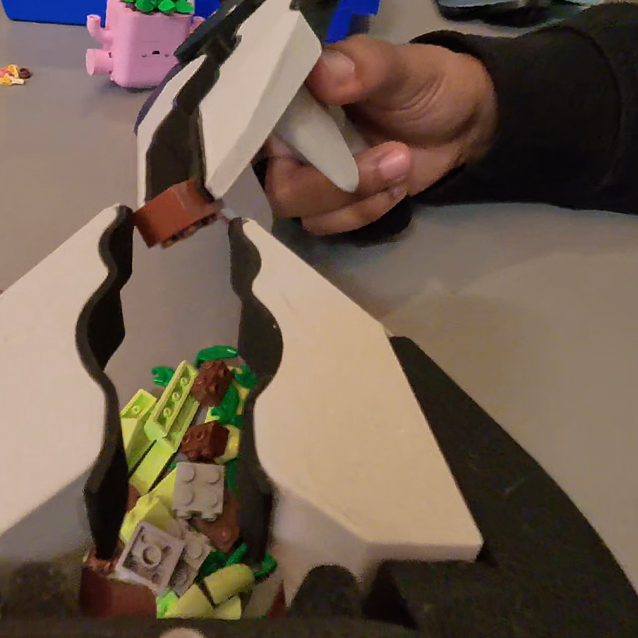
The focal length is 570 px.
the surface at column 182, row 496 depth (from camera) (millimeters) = 179
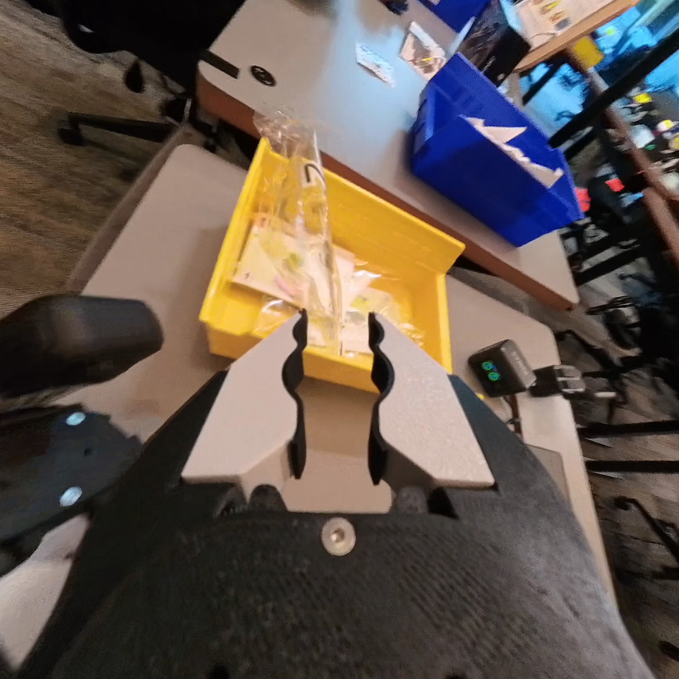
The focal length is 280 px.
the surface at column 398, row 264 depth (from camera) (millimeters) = 417
